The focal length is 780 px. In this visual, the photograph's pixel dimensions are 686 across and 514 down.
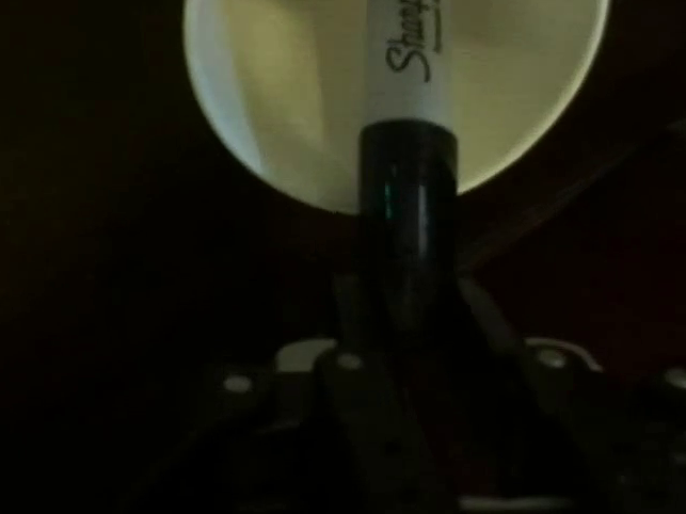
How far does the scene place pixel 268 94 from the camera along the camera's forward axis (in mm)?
192

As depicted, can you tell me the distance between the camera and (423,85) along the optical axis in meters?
0.17

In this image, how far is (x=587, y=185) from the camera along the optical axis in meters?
0.34

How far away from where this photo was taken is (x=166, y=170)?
11.86 inches

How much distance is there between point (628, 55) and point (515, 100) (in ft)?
0.47

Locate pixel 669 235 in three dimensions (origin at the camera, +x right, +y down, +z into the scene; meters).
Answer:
(0.121, -0.008, 0.305)

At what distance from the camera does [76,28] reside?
258 mm

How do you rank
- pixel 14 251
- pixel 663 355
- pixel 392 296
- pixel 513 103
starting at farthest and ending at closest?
1. pixel 14 251
2. pixel 663 355
3. pixel 513 103
4. pixel 392 296

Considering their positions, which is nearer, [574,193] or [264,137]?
[264,137]

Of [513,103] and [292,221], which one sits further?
[292,221]

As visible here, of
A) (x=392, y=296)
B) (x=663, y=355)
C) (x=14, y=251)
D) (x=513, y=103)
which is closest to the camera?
(x=392, y=296)

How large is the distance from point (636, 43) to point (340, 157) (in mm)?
160

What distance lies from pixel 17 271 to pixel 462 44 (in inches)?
8.51

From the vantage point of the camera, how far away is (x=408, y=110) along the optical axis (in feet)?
0.55

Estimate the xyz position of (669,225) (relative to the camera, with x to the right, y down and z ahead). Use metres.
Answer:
(0.122, -0.012, 0.307)

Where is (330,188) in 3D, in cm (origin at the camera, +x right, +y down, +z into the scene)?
(-0.3, -1.7, 18.8)

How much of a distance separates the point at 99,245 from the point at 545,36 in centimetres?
21.0

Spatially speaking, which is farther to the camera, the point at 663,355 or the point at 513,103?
the point at 663,355

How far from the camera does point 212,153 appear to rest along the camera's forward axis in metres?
0.30

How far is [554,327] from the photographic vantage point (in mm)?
316

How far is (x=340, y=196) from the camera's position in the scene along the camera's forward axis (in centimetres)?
19.0

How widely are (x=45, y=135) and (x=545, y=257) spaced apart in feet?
0.68

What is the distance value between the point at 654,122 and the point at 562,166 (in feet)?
0.13
